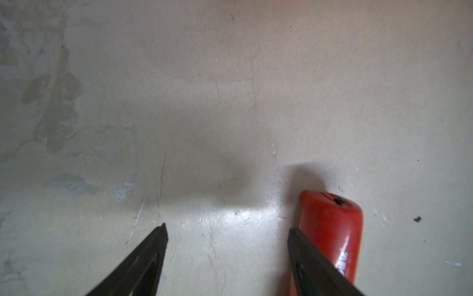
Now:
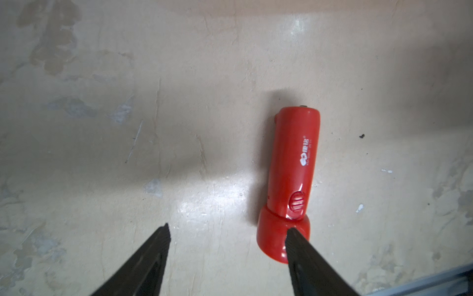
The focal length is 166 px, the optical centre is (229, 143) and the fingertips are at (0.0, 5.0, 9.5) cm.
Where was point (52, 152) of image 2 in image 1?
[52, 230]
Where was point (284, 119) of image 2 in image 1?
[312, 209]
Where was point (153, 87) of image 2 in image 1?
[156, 162]
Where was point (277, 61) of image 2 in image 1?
[303, 130]
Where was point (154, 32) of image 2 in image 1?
[158, 102]
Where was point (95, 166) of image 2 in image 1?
[95, 246]
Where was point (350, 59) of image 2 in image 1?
[404, 123]
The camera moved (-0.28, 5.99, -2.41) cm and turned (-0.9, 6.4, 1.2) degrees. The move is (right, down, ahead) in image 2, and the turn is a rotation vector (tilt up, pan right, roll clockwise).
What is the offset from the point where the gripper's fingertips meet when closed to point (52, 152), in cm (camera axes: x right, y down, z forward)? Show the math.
Match in image 1: (52, 230)
Lens distortion: small
Corrected for the turn = (52, 230) rotated by (0.9, -6.4, -1.2) degrees = (11, 243)
Shift in y = 243 - 152 = 91 px
Pixels from centre = 243 - 143 = 100 px
Depth = (focal length * move down - pixels from centre * move ahead) / shift = (166 * 5.99 - 100 * (-2.41)) / 91 = (994.34 - (-241)) / 91 = 1235.34 / 91 = 13.6 cm
Right of the camera ≈ -14.6 cm
Down from the camera ≈ 0.6 cm
Offset = (right, down, depth) - fingertips = (-14.6, 0.6, 13.6) - (0.0, 5.0, 9.5) = (-14.6, -4.4, 4.1) cm
Between the fingers? no
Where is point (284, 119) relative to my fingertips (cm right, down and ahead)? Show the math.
Match in image 1: (312, 209)
Lens distortion: small
Corrected for the turn = (312, 209) rotated by (0.9, -6.4, -1.2) degrees = (291, 201)
Shift in y = 201 - 119 = 82 px
Pixels from centre = 201 - 143 = 58 px
Depth = (focal length * move down - pixels from centre * move ahead) / shift = (166 * 5.99 - 58 * (-2.41)) / 82 = (994.34 - (-139.78)) / 82 = 1134.12 / 82 = 13.8 cm
Right of the camera = (x - centre x) * depth / focal length = (284 - 229) * 13.8 / 166 = 4.6 cm
Down from the camera = (y - centre y) * depth / focal length = (119 - 143) * 13.8 / 166 = -2.0 cm
Offset = (right, down, depth) - fingertips = (4.6, -2.0, 13.8) - (0.0, 5.0, 9.5) = (4.6, -7.0, 4.3) cm
Between the fingers? no
